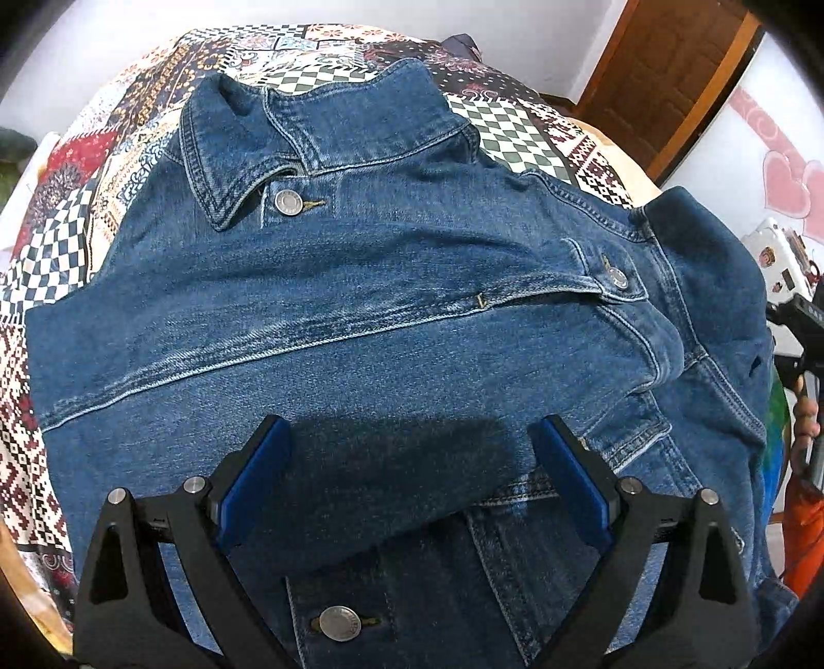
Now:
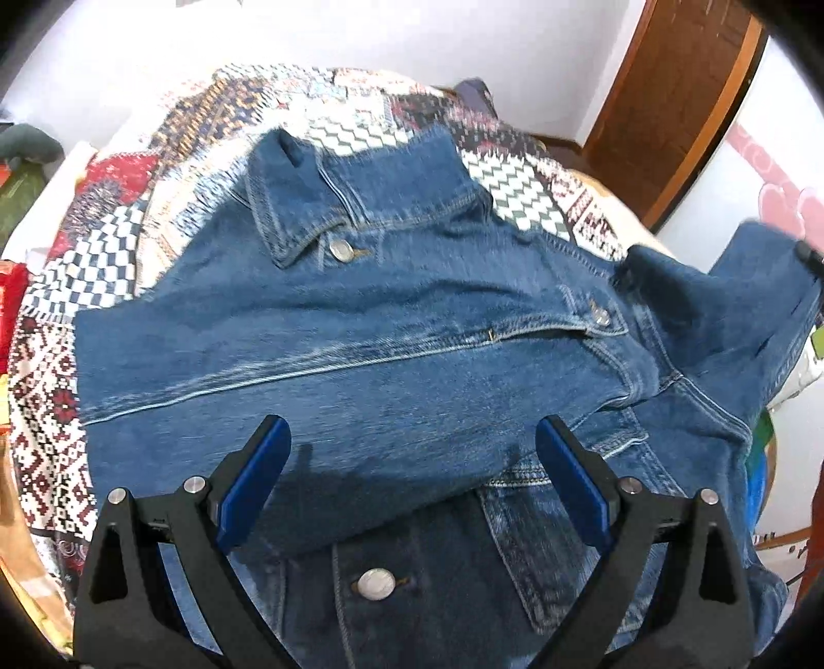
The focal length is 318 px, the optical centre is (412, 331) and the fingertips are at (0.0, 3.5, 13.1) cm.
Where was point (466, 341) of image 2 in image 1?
[449, 308]
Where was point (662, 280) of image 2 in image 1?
[686, 232]
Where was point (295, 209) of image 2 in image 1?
[234, 160]
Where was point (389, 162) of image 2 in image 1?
[351, 98]
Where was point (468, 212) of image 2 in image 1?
[449, 150]
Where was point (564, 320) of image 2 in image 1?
[574, 281]
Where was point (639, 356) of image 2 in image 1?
[663, 328]
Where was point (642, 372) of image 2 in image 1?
[668, 349]
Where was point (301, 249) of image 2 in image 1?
[238, 206]
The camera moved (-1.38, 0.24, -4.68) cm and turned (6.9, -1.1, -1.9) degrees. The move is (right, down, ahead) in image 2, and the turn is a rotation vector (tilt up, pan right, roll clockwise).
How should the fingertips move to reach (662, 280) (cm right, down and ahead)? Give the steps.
Same point in image 1: (686, 232)
Lens distortion: too large to triangulate
Estimated depth: about 20.1 cm
Right of the camera: about 20.8 cm
Down from the camera: about -4.3 cm
From the fingertips = (right, down, depth) - fingertips = (20.8, -4.3, 20.1) - (0.0, 3.5, 13.1) = (20.8, -7.8, 7.0) cm
Between the fingers? no
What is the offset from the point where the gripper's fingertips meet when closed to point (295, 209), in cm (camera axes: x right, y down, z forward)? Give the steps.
Same point in image 1: (234, 160)
Lens distortion: too large to triangulate
Estimated depth: about 19.6 cm
Right of the camera: about -8.0 cm
Down from the camera: about -8.4 cm
From the fingertips = (right, down, depth) - fingertips = (-8.0, -8.4, 19.6) - (0.0, 3.5, 13.1) = (-8.0, -11.9, 6.5) cm
Between the fingers? no
